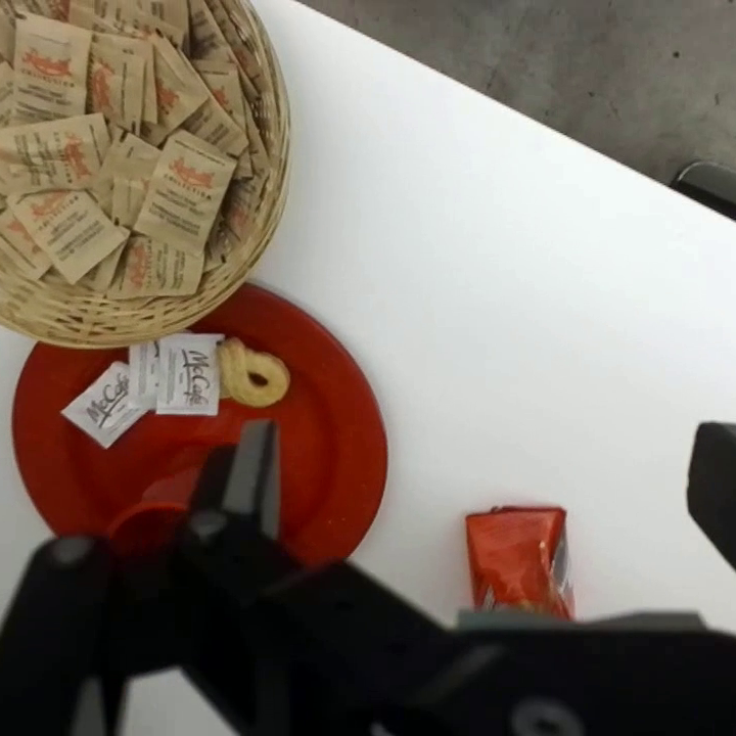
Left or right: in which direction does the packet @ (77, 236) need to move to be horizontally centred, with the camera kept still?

right

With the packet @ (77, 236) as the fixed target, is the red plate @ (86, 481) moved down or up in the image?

up

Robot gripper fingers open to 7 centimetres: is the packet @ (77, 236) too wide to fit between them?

no

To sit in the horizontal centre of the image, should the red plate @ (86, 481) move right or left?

right

